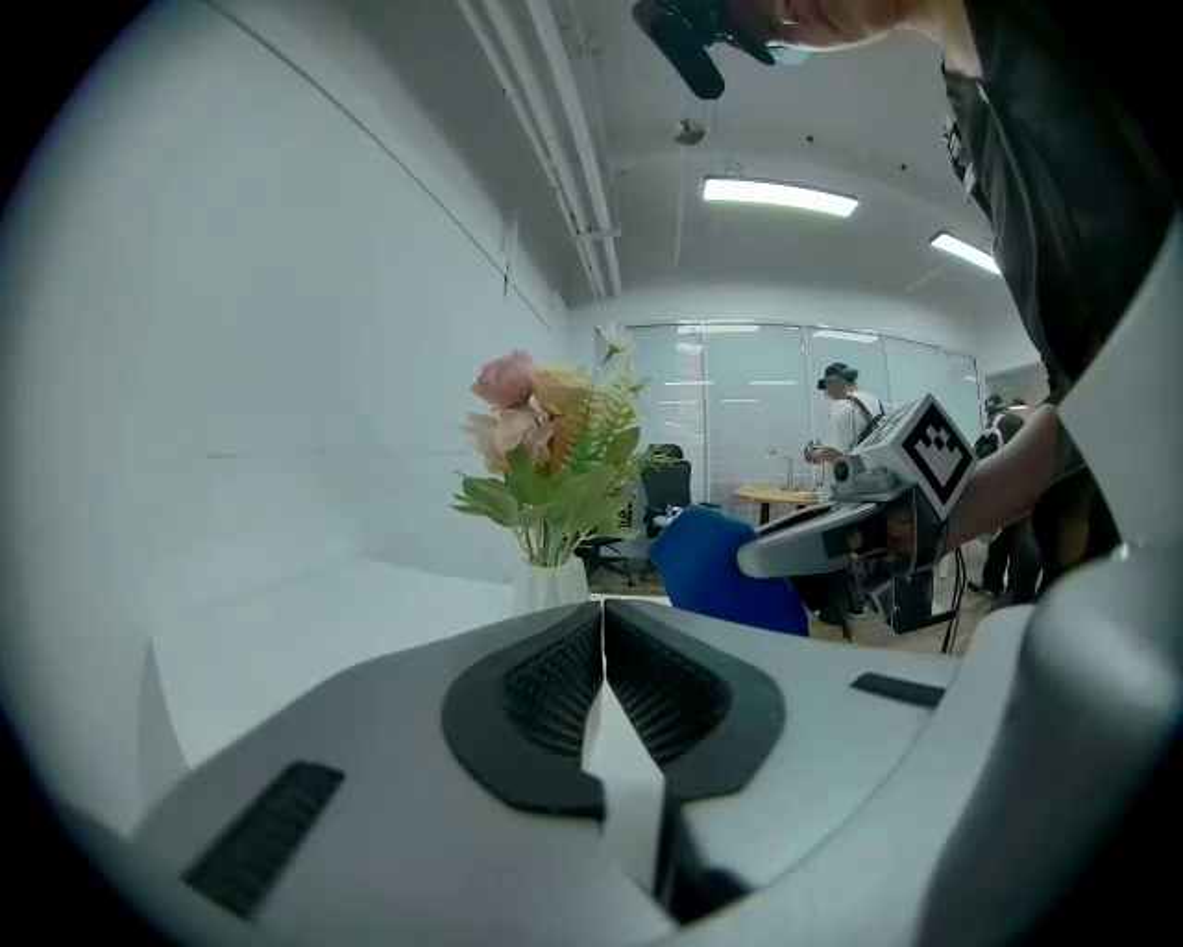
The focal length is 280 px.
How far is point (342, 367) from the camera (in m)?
0.614
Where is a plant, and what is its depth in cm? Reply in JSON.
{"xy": [557, 439], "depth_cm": 16.8}
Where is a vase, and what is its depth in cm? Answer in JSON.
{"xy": [540, 590], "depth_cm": 17.0}
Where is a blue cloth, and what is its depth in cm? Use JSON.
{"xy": [708, 574], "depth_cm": 16.4}
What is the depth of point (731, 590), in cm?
15.7
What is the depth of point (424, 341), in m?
0.928
